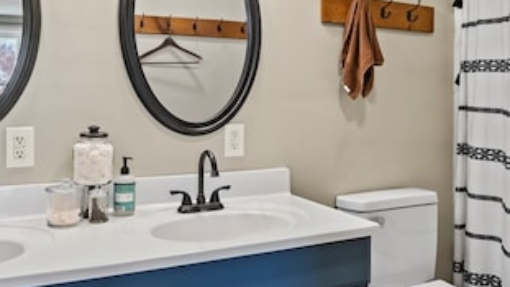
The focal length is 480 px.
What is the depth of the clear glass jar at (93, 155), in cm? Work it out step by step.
Endpoints: (93, 124), (93, 185)
True size ≈ 19.3 cm
Size in pixels = 185 - 124 = 61 px
Distance from the camera = focal length * true size / size in pixels = 480 * 19.3 / 61 = 151.9 cm
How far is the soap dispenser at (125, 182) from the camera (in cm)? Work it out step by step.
Endpoints: (124, 156), (124, 216)
True size ≈ 19.5 cm
Size in pixels = 216 - 156 = 60 px
Distance from the camera = focal length * true size / size in pixels = 480 * 19.5 / 60 = 156.0 cm
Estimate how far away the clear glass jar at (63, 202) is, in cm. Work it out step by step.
Endpoints: (63, 181), (63, 227)
True size ≈ 13.7 cm
Size in pixels = 227 - 181 = 46 px
Distance from the camera = focal length * true size / size in pixels = 480 * 13.7 / 46 = 143.0 cm
